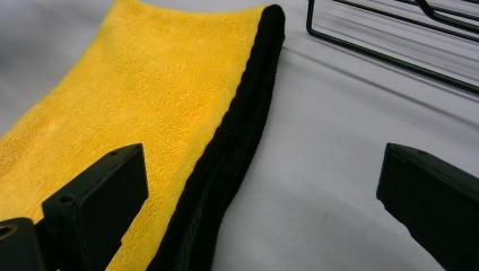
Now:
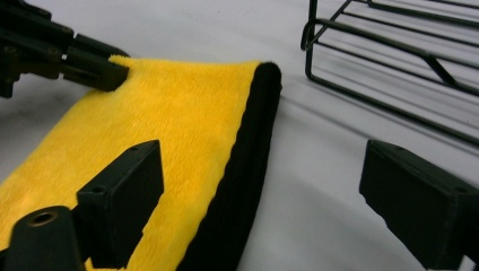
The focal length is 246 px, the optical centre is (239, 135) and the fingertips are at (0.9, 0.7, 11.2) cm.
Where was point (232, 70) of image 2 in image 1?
[240, 16]
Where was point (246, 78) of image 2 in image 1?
[254, 21]
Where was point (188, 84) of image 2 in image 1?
[199, 31]
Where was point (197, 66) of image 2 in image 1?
[207, 14]
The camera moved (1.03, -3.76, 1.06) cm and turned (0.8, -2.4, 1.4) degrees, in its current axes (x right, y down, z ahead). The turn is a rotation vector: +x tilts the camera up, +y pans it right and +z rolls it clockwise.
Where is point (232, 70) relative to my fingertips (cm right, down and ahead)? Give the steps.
Same point in image 1: (240, 16)
Lens distortion: small
Without the rotation = (240, 16) rotated by (-0.8, 2.4, -1.4) degrees = (247, 20)
Shift in y = 20 - 70 = -50 px
Pixels from centre = 20 - 135 = -115 px
Depth = (focal length * move down - pixels from centre * move ahead) / shift = (246 * (-3.76) - (-115) * 1.06) / (-50) = (-924.96 - (-121.9)) / (-50) = -803.06 / (-50) = 16.1 cm
Right of the camera = (x - centre x) * depth / focal length = (232 - 239) * 16.1 / 246 = -0.5 cm
Down from the camera = (y - centre y) * depth / focal length = (70 - 135) * 16.1 / 246 = -4.3 cm
Offset = (right, down, depth) - fingertips = (-0.5, -4.3, 16.1) - (0.9, 0.7, 11.2) = (-1.4, -5.0, 4.9) cm
Between the fingers? no
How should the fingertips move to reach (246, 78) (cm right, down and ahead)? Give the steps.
Same point in image 1: (254, 21)
Lens distortion: small
Without the rotation = (254, 21) rotated by (-0.8, 2.4, -1.4) degrees = (262, 24)
Shift in y = 24 - 78 = -54 px
Pixels from centre = 24 - 135 = -111 px
Depth = (focal length * move down - pixels from centre * move ahead) / shift = (246 * (-3.76) - (-111) * 1.06) / (-54) = (-924.96 - (-117.66)) / (-54) = -807.3 / (-54) = 14.9 cm
Right of the camera = (x - centre x) * depth / focal length = (246 - 239) * 14.9 / 246 = 0.4 cm
Down from the camera = (y - centre y) * depth / focal length = (78 - 135) * 14.9 / 246 = -3.5 cm
Offset = (right, down, depth) - fingertips = (0.4, -3.5, 14.9) - (0.9, 0.7, 11.2) = (-0.5, -4.2, 3.7) cm
Between the fingers? no
